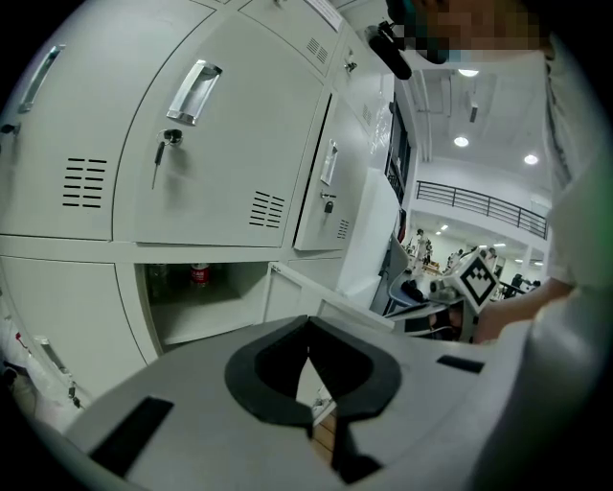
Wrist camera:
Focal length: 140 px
The scene depth at the open locker door at pixel (321, 305) is 24.0cm.
In camera coordinates, the red can at pixel (200, 275) has a depth of 41.4cm.
The segment joining the red can at pixel (200, 275) and the open locker door at pixel (321, 305) has a length of 41.7cm.
